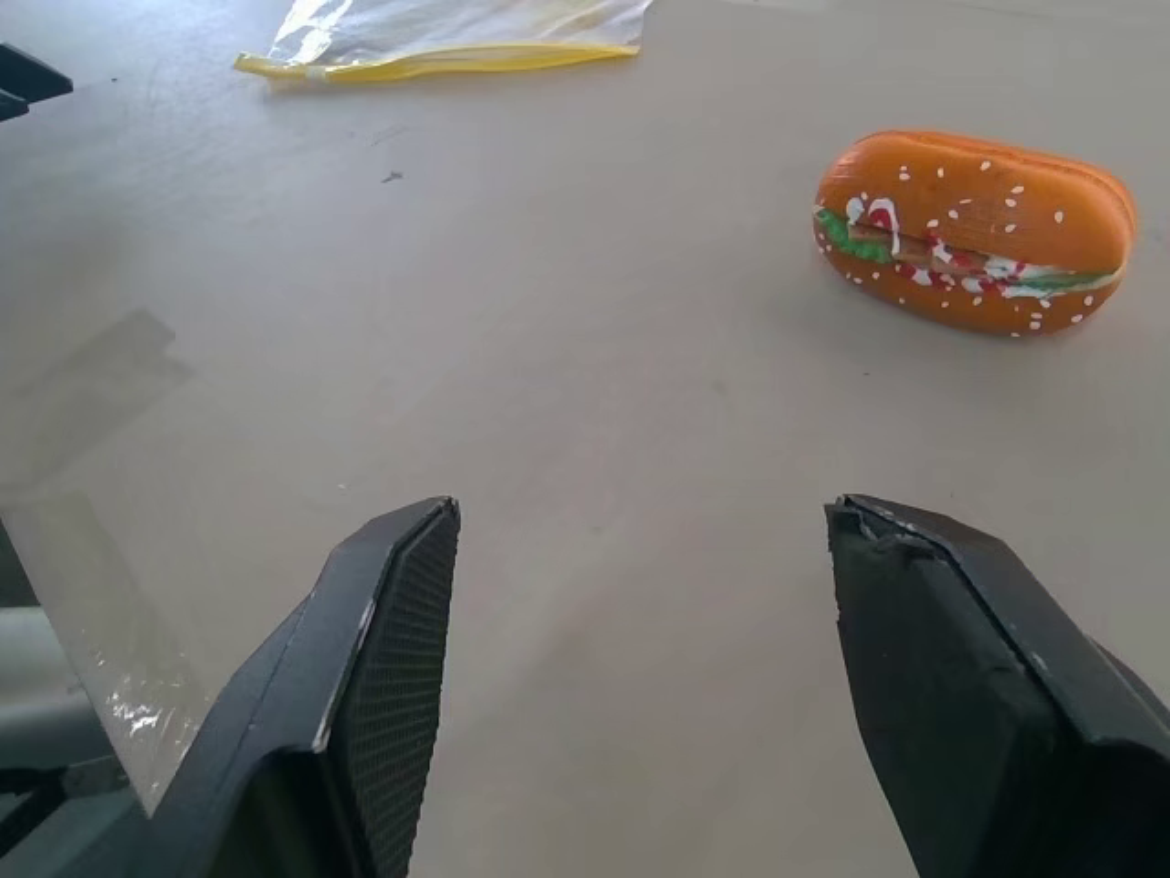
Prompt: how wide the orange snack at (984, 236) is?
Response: I'd put it at 1.8 in.

